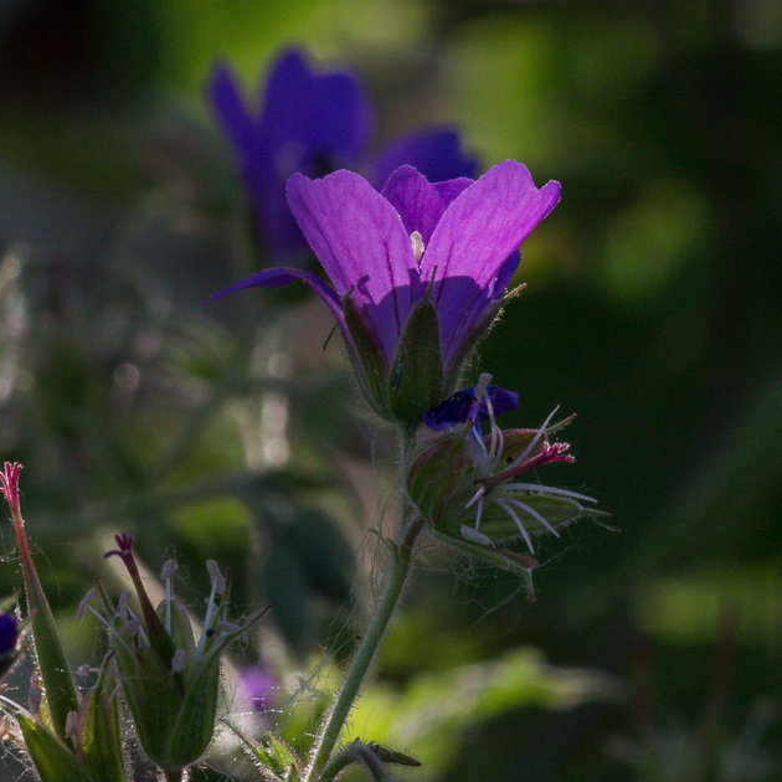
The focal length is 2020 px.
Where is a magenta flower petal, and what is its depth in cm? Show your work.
Position in the image: (479, 248)
Edge pixels: (444, 368), (521, 166)
Apparent span = √((521 - 444)² + (368 - 166)²) = 216 px
Actual span ≈ 1.7 cm
Distance from the camera = focal length · actual span / apparent span = 2020 · 1.7 / 216 = 15.9 cm
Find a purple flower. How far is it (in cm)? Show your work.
Position in the image: (411, 261)
Edge pixels: (225, 291), (557, 201)
Apparent span = √((557 - 225)² + (291 - 201)²) = 344 px
Actual span ≈ 2.8 cm
Distance from the camera = focal length · actual span / apparent span = 2020 · 2.8 / 344 = 16.4 cm
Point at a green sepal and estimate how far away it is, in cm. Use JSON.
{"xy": [104, 744], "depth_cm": 15.6}
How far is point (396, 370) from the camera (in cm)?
16.2
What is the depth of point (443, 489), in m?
0.158
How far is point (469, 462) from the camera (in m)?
0.157
